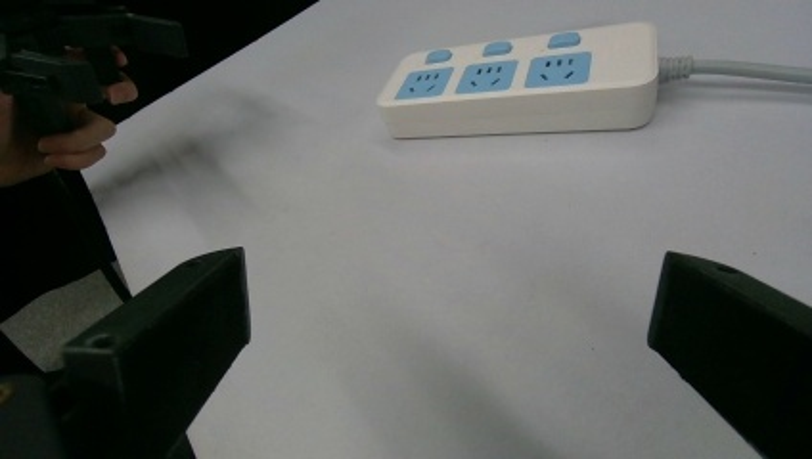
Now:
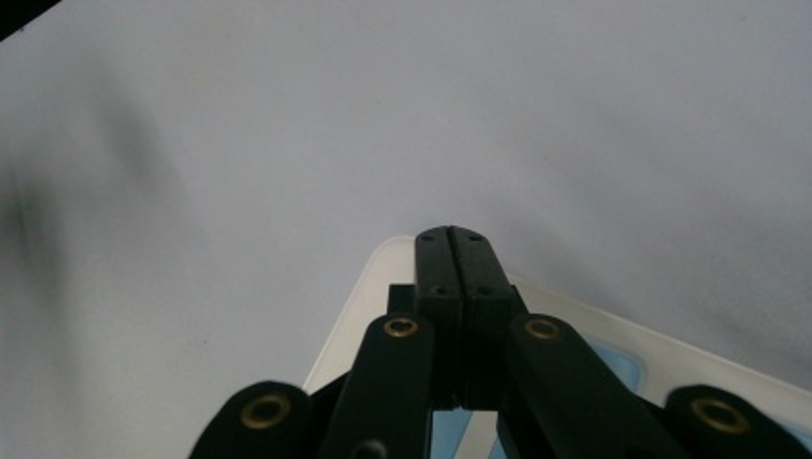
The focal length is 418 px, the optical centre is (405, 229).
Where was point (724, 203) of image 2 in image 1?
[549, 31]
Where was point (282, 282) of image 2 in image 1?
[352, 115]
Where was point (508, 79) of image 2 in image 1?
[450, 30]
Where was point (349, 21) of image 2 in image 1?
[367, 37]
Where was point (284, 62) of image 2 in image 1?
[335, 58]
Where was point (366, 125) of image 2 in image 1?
[385, 61]
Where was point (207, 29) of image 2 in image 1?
[287, 61]
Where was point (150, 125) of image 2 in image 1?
[260, 98]
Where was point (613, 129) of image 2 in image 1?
[500, 28]
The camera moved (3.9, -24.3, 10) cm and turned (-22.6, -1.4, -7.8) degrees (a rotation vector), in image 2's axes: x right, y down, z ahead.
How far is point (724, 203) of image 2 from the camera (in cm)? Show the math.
Match in image 1: (549, 31)
Lens distortion: small
Corrected for the turn = (549, 31) rotated by (22.6, 1.4, 7.8) degrees = (660, -203)
Parallax in y = -203 - 203 = -406 px
Pixels from centre = -203 - 229 = -432 px
Depth = (focal length · move down - pixels from centre · move ahead) / parallax = (418 · (-24.3) - (-432) · 10) / (-406) = (-10157.4 - (-4320)) / (-406) = -5837.4 / (-406) = 14.4 cm
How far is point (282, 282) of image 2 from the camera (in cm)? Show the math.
Match in image 1: (352, 115)
Lens distortion: small
Corrected for the turn = (352, 115) rotated by (22.6, 1.4, 7.8) degrees = (384, -102)
Parallax in y = -102 - 282 = -384 px
Pixels from centre = -102 - 229 = -331 px
Depth = (focal length · move down - pixels from centre · move ahead) / parallax = (418 · (-24.3) - (-331) · 10) / (-384) = (-10157.4 - (-3310)) / (-384) = -6847.4 / (-384) = 17.8 cm
